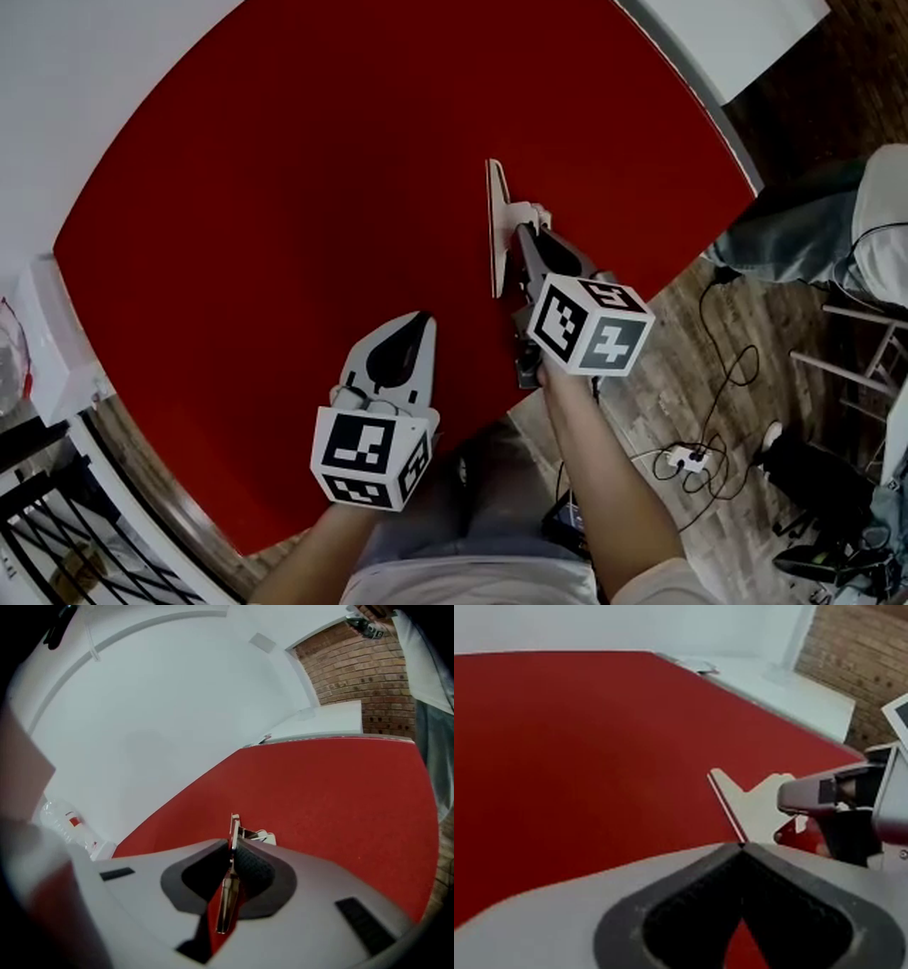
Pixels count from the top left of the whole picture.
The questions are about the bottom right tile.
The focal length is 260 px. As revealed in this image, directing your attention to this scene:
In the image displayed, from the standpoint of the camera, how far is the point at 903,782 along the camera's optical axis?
0.380 ft

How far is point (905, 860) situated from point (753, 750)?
13.18 inches

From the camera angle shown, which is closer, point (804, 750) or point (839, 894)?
point (839, 894)

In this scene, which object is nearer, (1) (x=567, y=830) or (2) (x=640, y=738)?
(1) (x=567, y=830)

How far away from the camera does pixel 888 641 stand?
103.9 cm

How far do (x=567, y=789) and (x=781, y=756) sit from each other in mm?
346

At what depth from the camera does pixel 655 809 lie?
11.23 inches

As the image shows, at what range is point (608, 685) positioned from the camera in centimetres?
48.9

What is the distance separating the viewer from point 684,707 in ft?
1.654

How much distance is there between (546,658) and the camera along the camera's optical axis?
1.697ft

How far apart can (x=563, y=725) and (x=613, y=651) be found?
43.5 cm

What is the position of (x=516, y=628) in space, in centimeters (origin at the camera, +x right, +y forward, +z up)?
(-38.2, 46.8, 31.8)

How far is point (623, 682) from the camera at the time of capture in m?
0.524

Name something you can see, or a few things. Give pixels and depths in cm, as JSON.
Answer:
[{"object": "clip", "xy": [740, 802], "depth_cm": 28.4}]

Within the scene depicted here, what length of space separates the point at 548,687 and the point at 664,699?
0.721 ft

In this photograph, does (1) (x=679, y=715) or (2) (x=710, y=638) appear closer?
(1) (x=679, y=715)

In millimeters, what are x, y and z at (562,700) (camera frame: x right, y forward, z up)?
(-199, 400, 130)

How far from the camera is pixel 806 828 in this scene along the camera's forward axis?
0.856ft
